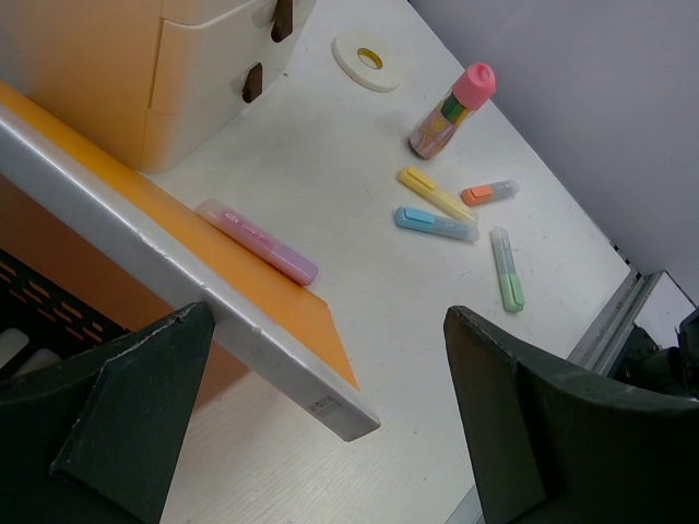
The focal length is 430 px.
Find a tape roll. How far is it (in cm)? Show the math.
Location: (370, 60)
Edge pixels: (342, 34), (395, 87)
Span in pixels = sqrt((395 - 342)**2 + (87 - 34)**2) = 75 px
True span ~ 10.8 cm
Distance from the camera = focal length * true span / span in pixels = 430 * 10.8 / 75 = 61.9 cm
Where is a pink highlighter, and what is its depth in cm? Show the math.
Location: (257, 239)
Edge pixels: (202, 203), (314, 279)
Span in pixels = sqrt((314 - 202)**2 + (279 - 203)**2) = 135 px
True span ~ 12.0 cm
Distance from the camera = focal length * true span / span in pixels = 430 * 12.0 / 135 = 38.2 cm
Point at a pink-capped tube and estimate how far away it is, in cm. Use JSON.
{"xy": [450, 109], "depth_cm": 51.0}
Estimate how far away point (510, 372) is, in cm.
9.2
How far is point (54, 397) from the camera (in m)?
0.07
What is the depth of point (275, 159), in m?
0.46
